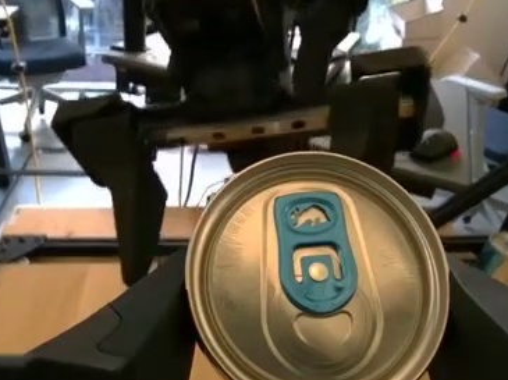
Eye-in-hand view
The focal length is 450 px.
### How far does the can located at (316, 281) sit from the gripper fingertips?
roughly 2.7 centimetres

